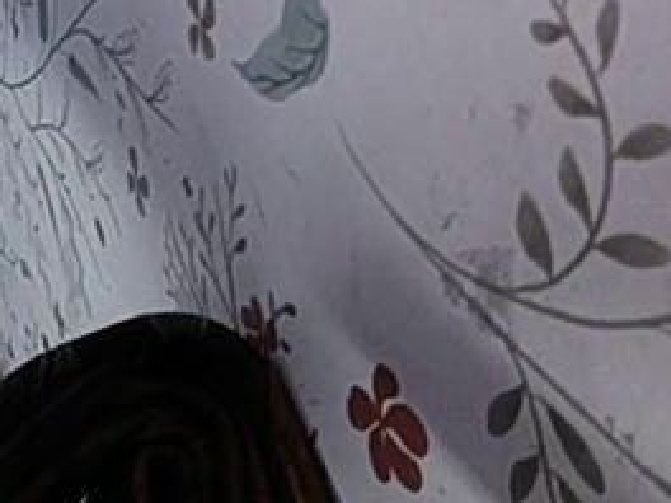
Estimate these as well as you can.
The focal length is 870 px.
Along the camera's viewing axis, the point at (491, 466) is 3.5 inches out.
Depth-wise, of the point at (456, 428) and the point at (209, 217), the nearer is the point at (456, 428).
The point at (62, 461) sits 4.7 inches from the camera.
Depth-wise, the point at (400, 379) exceeds the point at (512, 278) by 0.8 inches.
The distance from the camera to the point at (158, 339) is 5.0 inches.
